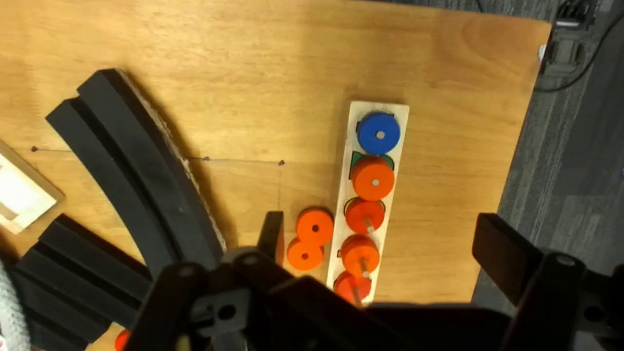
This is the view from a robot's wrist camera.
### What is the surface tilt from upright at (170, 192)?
81 degrees.

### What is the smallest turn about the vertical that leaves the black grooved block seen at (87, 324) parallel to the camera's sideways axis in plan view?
47 degrees.

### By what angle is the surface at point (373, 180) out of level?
2 degrees.

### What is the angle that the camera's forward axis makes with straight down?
21 degrees.

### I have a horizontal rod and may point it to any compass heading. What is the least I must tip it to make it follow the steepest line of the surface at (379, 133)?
4 degrees.

